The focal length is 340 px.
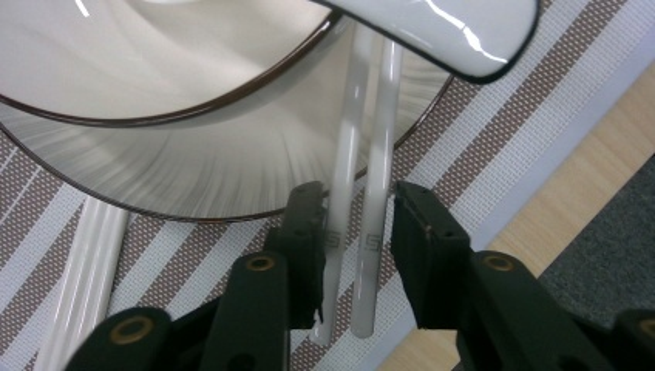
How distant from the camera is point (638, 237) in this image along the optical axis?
2.642 feet

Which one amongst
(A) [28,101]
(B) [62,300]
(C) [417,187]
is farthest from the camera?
(B) [62,300]

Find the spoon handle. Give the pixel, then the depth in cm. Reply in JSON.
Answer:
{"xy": [448, 34], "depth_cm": 5.4}

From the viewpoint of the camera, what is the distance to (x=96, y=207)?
141 millimetres

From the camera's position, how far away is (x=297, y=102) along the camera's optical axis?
131 millimetres

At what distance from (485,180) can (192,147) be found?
122 millimetres

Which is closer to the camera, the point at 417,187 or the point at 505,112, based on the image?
the point at 417,187

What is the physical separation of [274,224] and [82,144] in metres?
0.077

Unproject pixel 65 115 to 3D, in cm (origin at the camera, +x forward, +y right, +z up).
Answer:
(7.0, -5.5, 1.5)

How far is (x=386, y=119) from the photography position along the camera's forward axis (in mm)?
98

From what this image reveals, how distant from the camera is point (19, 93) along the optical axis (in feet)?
0.235

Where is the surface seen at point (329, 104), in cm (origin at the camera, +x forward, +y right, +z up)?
(12.9, 0.1, 3.1)

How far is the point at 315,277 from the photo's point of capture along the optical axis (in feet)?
0.241

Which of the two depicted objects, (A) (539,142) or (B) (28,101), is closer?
(B) (28,101)

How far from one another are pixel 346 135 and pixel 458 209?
7.8cm

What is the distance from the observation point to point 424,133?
0.141 meters

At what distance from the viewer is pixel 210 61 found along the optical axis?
4.92 inches

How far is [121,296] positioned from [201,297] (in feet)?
0.118
